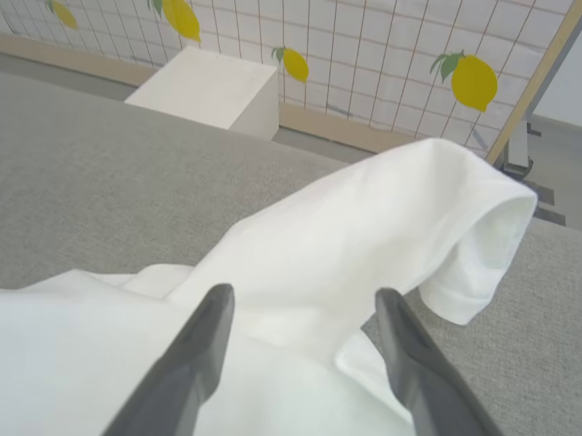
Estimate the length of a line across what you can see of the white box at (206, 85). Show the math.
Physical size: about 25.4 cm
Opposite edges: (155, 73), (279, 104)
Apparent size = sqrt((279 - 155)^2 + (104 - 73)^2) = 128 px
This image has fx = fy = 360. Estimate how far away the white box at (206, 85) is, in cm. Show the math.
Distance from the camera = focal length * physical size / apparent size = 360 * 25.4 / 128 = 71.4 cm
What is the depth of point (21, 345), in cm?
16.9
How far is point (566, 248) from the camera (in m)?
0.240
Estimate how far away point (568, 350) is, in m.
0.194
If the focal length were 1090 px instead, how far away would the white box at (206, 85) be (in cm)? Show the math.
Distance from the camera = focal length * physical size / apparent size = 1090 * 25.4 / 128 = 216.3 cm
